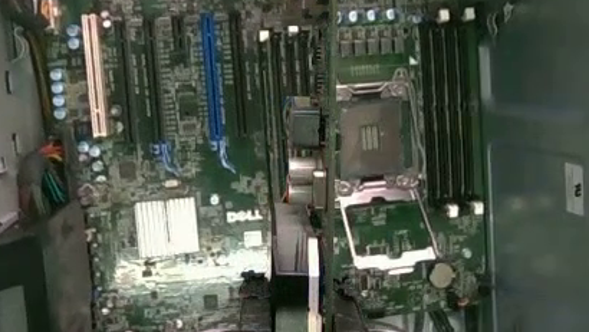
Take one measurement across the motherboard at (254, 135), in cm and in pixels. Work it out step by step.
Real span ≈ 31.0 cm
Endpoints: (67, 165), (478, 101)
Apparent span = √((478 - 67)² + (165 - 101)²) = 416 px
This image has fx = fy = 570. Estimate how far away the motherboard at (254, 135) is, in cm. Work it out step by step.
Distance from the camera = focal length × real span / apparent span = 570 × 31.0 / 416 = 42.5 cm
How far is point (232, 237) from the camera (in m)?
0.425
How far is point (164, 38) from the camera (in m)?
0.410
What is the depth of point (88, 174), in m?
0.408
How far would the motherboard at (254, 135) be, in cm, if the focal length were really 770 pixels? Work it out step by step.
Distance from the camera = focal length × real span / apparent span = 770 × 31.0 / 416 = 57.4 cm
